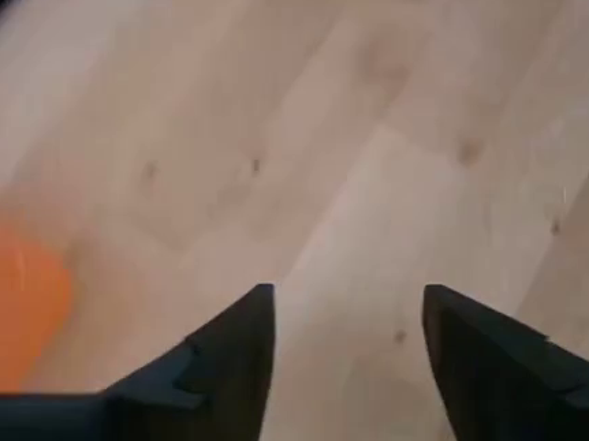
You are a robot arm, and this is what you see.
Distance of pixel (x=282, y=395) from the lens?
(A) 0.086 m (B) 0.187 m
B
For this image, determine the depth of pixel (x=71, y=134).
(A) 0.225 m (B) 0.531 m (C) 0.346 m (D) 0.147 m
A
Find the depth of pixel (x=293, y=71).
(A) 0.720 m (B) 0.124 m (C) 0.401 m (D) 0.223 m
D
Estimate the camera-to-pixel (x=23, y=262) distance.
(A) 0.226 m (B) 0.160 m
B
